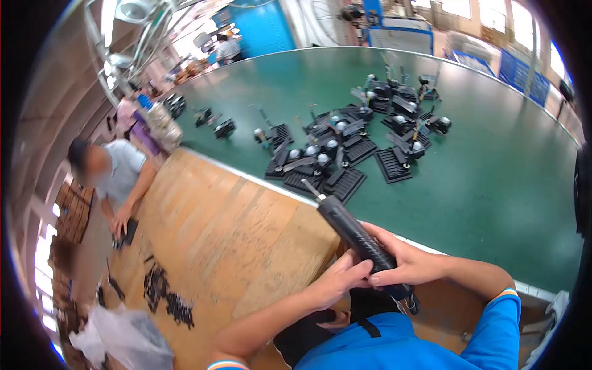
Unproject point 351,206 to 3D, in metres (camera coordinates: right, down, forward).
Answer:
(0.115, 0.040, 0.422)

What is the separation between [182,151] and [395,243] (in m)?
1.007

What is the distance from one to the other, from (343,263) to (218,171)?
53.1 cm

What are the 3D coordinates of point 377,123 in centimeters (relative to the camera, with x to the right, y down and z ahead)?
(25.1, -21.7, 56.0)

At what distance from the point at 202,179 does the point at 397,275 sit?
0.650 metres

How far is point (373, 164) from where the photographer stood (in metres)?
0.480

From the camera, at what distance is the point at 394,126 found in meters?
0.502

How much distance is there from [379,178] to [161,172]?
0.974m

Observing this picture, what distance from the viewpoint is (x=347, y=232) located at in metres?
0.244

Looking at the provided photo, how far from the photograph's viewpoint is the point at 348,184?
449 millimetres

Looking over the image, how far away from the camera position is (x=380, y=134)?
0.531 metres

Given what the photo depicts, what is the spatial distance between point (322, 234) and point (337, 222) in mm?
144

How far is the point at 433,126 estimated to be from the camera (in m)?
0.490

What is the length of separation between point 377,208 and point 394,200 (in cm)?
4.7

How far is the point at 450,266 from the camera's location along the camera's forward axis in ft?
0.608

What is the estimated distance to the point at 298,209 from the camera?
0.433 m

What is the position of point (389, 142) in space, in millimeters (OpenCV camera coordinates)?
(261, -136, 500)

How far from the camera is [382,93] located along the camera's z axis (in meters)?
0.614
